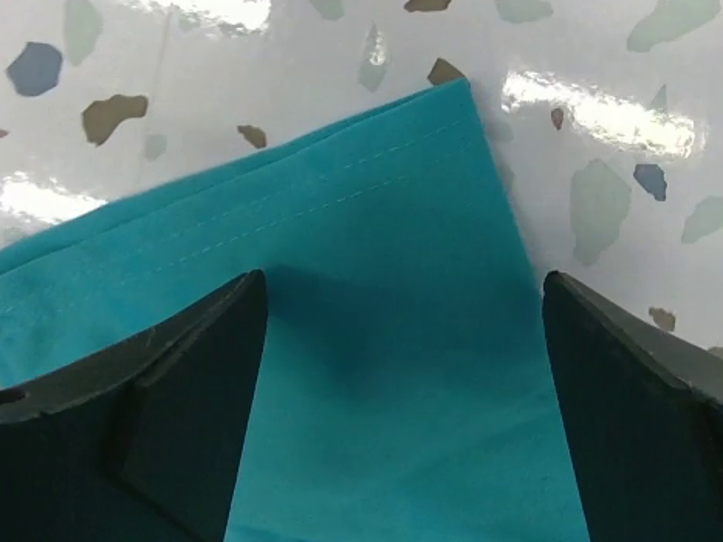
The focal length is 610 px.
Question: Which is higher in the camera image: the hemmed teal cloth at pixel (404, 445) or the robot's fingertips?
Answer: the robot's fingertips

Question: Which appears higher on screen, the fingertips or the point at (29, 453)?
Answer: the fingertips

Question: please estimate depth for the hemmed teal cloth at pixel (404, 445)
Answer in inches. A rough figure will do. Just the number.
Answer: 7

